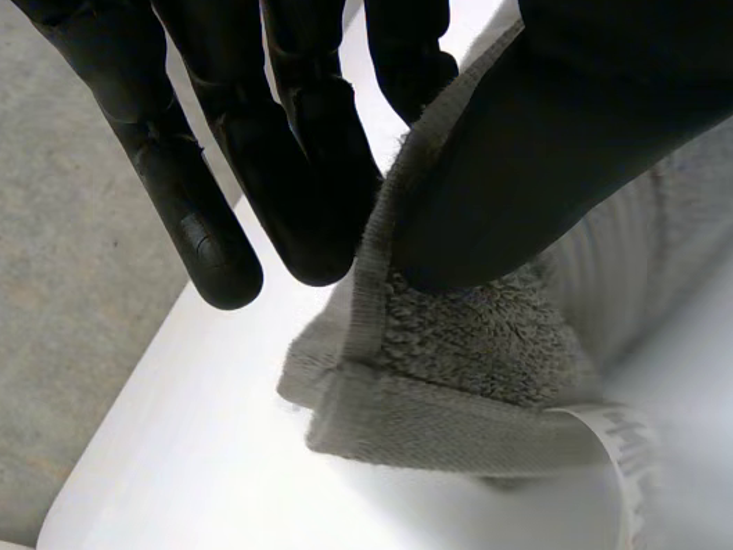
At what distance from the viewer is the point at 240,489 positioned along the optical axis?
15.28 inches

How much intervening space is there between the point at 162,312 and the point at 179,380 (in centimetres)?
16.6

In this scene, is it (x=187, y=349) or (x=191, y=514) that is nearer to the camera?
(x=191, y=514)

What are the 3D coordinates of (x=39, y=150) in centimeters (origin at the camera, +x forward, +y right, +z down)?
(62.5, -36.9, -14.1)

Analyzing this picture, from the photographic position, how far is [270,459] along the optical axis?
1.249 feet

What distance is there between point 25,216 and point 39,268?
2.33 inches

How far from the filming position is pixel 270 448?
0.388 metres

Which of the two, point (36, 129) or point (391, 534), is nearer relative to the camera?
point (391, 534)

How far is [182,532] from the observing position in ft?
1.355

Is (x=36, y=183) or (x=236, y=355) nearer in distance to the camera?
(x=236, y=355)

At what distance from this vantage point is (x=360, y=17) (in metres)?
0.816

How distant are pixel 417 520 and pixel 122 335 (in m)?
0.540

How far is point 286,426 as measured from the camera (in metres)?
0.391

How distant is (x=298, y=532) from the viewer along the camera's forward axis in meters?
0.319

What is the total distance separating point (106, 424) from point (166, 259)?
216 mm

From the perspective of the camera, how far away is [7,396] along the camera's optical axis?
62.4 centimetres

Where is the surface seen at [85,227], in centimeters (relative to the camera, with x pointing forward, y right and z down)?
(65.7, -33.5, -5.6)

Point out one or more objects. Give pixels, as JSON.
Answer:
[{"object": "white label", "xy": [629, 482]}]
